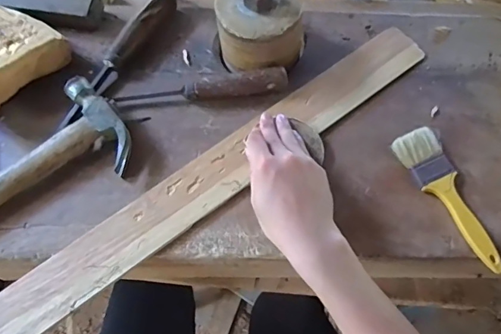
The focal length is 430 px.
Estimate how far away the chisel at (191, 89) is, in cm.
51.4
